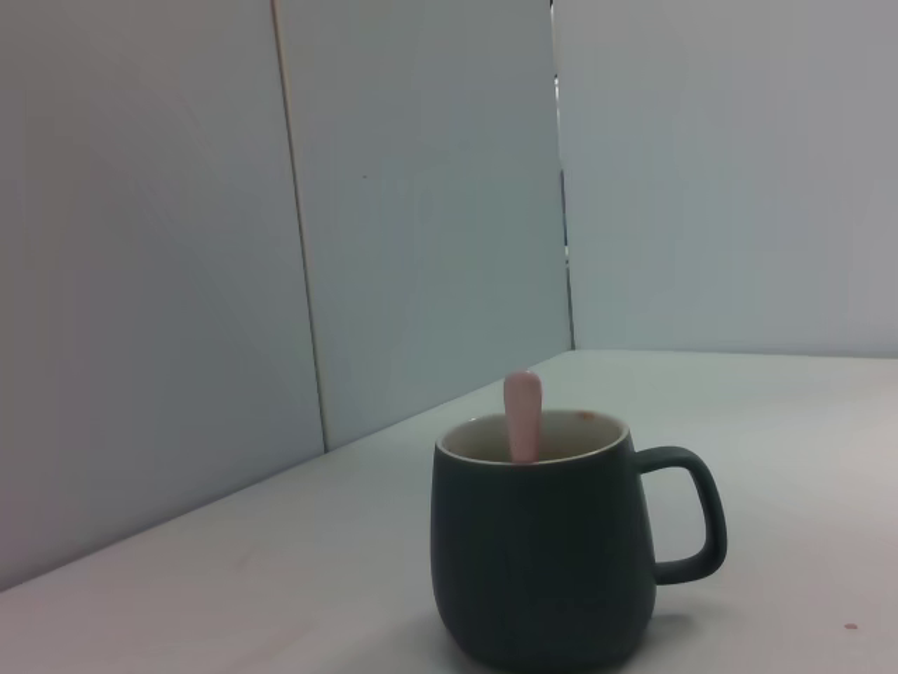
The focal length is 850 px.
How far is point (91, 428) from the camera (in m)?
0.496
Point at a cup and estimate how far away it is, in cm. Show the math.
Pixel: (547, 558)
Edges: (455, 426), (649, 624)
Apparent span = √((649 − 455)² + (624 − 426)²) = 277 px
True span ≈ 11.1 cm
Depth = focal length × true span / apparent span = 850 × 11.1 / 277 = 34.1 cm
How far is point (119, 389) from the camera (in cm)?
50.8
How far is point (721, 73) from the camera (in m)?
0.811
